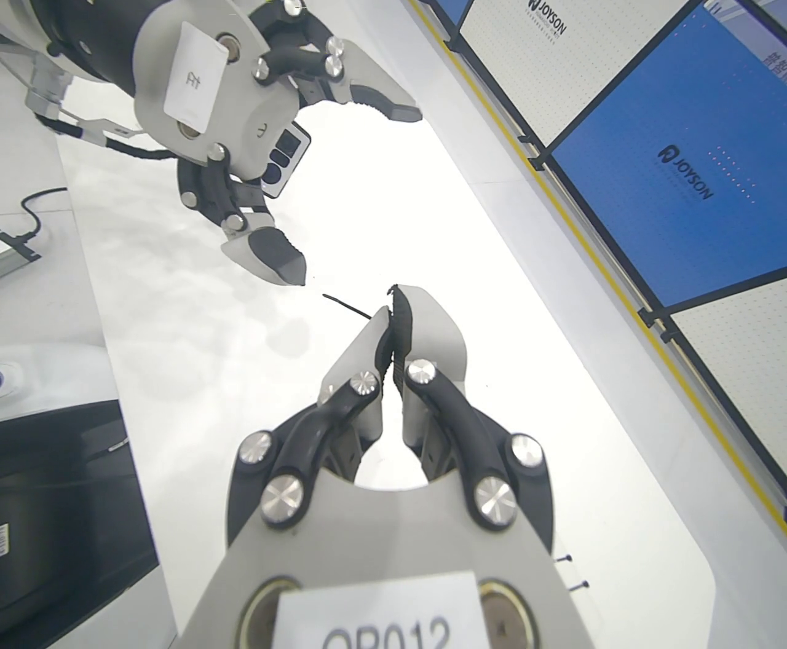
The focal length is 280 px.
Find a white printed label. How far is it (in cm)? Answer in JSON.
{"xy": [200, 59], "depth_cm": 12.6}
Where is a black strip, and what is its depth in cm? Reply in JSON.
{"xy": [643, 53], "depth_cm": 161.3}
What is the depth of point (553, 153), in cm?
214.9
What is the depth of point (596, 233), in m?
2.073
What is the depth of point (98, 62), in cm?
12.6
